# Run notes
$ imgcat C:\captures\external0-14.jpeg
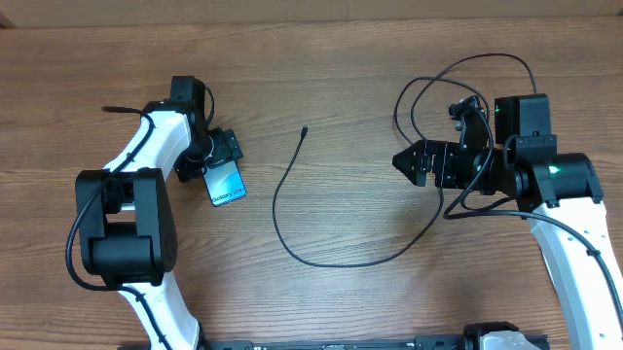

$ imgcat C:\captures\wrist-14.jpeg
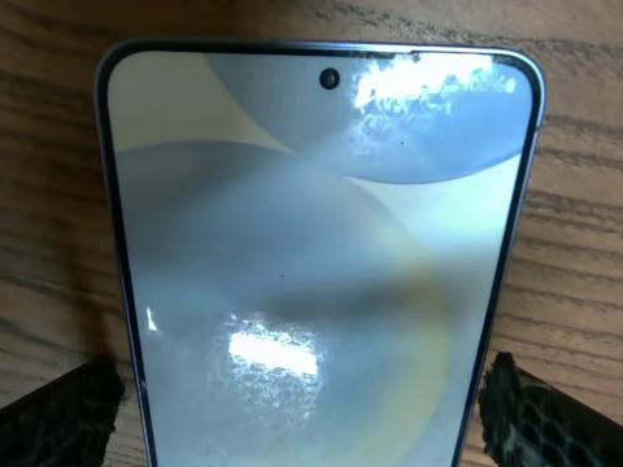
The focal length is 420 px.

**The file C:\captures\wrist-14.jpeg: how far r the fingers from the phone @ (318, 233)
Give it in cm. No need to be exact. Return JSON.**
{"result_cm": 4}

